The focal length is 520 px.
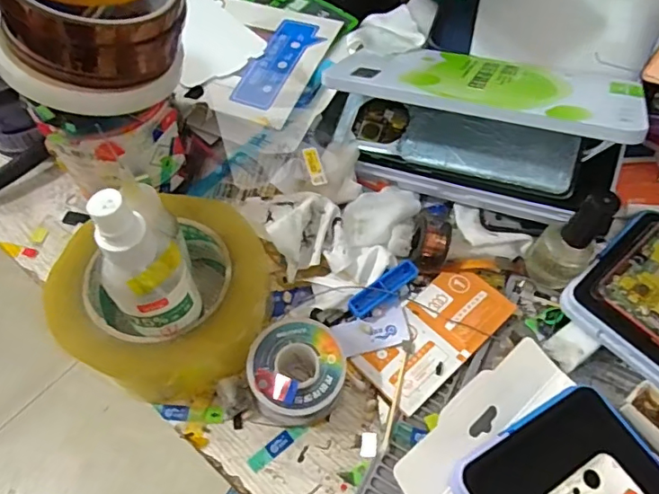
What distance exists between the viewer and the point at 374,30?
1.342 feet

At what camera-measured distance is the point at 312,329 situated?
299 mm

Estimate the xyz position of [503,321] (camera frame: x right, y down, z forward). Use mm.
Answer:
(109, 47, 324)

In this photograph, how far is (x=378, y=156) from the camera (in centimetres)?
36.5

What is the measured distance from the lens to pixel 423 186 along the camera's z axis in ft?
1.194

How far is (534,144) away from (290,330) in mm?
194

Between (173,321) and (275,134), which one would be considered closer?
(173,321)

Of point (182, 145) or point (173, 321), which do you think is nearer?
point (173, 321)

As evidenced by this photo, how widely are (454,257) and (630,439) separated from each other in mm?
142

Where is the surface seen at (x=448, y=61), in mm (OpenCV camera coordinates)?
(84, -132, 369)

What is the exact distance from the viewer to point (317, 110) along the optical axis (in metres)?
0.371

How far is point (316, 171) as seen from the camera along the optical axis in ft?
1.137

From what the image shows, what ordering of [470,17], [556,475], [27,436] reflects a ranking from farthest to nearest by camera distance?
1. [27,436]
2. [470,17]
3. [556,475]

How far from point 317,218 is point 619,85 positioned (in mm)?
211

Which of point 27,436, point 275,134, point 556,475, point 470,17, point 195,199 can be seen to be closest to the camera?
point 556,475

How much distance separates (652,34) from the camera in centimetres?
37.8

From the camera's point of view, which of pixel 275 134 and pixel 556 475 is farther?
pixel 275 134

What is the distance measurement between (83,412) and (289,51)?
0.900 m

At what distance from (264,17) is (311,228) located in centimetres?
20.0

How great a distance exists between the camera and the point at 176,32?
0.948ft

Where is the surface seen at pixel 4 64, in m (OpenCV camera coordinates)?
(-0.167, -0.094, 0.267)

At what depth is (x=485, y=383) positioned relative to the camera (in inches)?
11.39

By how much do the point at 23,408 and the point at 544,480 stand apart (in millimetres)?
1073
